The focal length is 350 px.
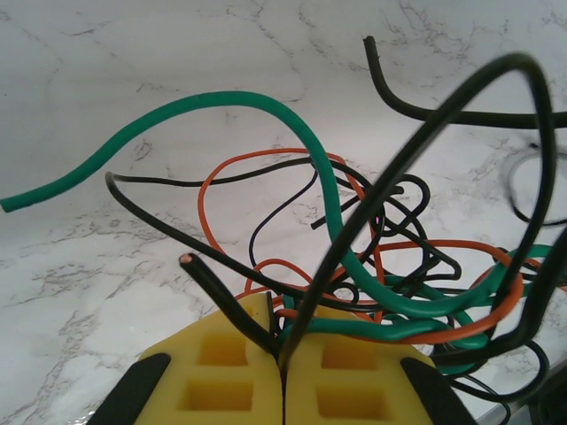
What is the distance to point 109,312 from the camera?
0.618 ft

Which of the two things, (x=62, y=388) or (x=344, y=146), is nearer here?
(x=62, y=388)

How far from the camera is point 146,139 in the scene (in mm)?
201

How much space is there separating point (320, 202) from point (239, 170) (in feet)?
0.207

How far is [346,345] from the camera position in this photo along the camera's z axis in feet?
0.231

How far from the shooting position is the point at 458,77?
1.033 feet

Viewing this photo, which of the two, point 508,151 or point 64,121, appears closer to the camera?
point 64,121

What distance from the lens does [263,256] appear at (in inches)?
8.96

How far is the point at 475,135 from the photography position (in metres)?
0.321

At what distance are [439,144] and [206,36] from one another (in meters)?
0.210

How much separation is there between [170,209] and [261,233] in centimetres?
6.0

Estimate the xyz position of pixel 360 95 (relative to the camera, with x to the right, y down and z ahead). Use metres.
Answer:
(0.061, -0.090, 0.267)

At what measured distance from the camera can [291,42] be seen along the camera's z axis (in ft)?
0.800

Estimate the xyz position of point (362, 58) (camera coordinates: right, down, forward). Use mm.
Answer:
(63, -120, 269)

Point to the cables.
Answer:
(230, 96)

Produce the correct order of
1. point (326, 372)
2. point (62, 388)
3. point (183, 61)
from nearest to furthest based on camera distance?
point (326, 372) < point (62, 388) < point (183, 61)

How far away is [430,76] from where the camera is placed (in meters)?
0.300

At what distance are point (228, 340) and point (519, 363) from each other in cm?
37.5
